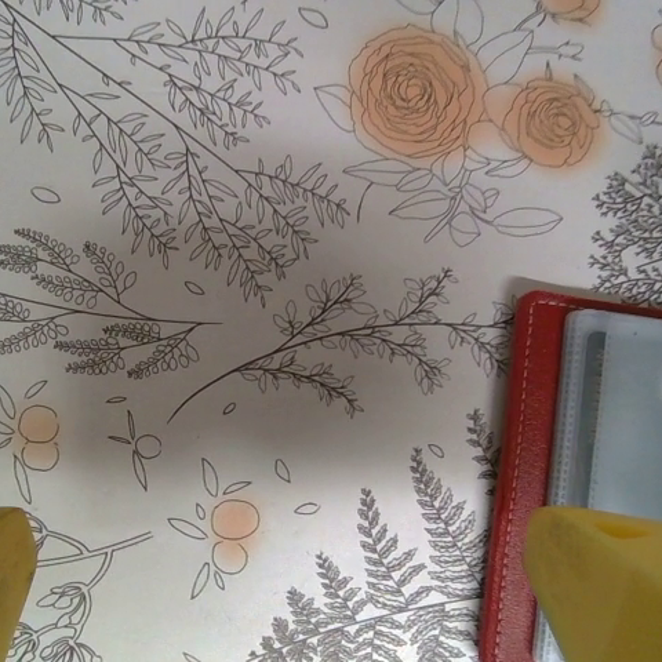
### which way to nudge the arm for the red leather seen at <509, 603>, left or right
right

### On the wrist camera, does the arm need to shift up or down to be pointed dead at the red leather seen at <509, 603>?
down

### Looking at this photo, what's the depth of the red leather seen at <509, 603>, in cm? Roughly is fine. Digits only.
14

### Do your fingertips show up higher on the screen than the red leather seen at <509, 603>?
yes

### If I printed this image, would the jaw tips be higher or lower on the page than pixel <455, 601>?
higher

